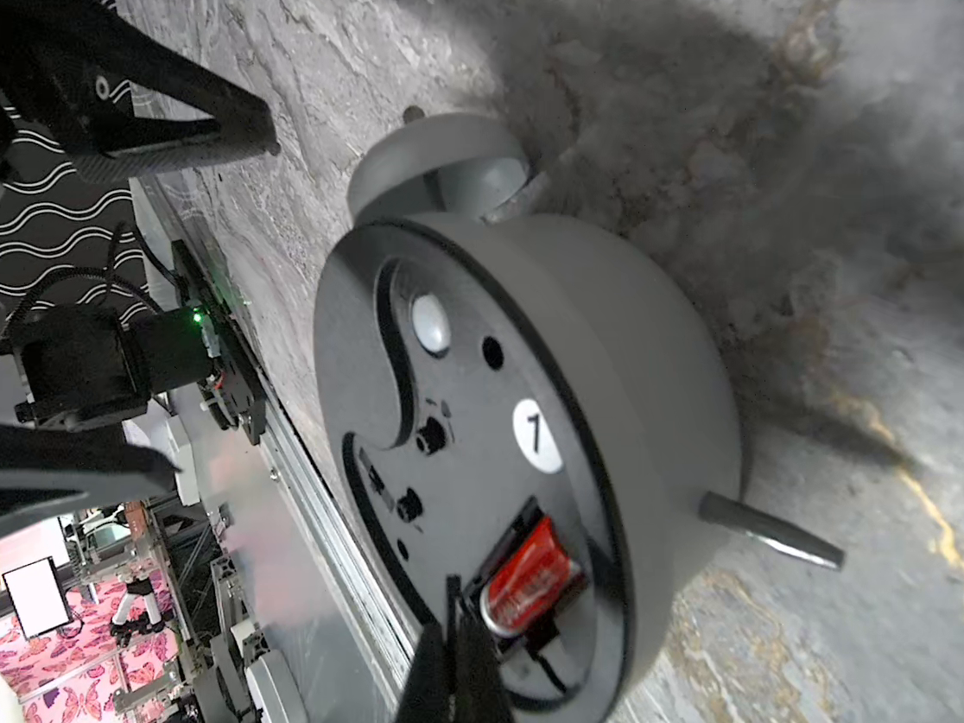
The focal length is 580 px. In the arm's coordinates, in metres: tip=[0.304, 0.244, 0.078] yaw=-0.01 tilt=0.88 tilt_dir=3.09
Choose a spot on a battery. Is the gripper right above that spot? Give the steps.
Battery: at (528, 573)
Going straight down, the gripper lands at: (568, 577)
Error right in the image ≈ -0.010 m
Error up in the image ≈ -0.006 m
Image right, in the arm's axes = (cos(yaw), sin(yaw)) = (cos(-0.01), sin(-0.01)) = (1.000, -0.010)
Image up, in the arm's axes = (-sin(yaw), cos(yaw)) = (0.010, 1.000)
Move = error right × image right + error up × image up = -0.010 × (1.000, -0.010) + (-0.006) × (0.010, 1.000) = (-0.010, -0.006) m
Target = tip + move = (0.304, 0.244) + (-0.010, -0.006) = (0.294, 0.238) m
Distance to move = √((-0.010)² + (-0.006)²) = 0.012 m
Lined up (within 0.02 m)? 0.012 < 0.02, so yes
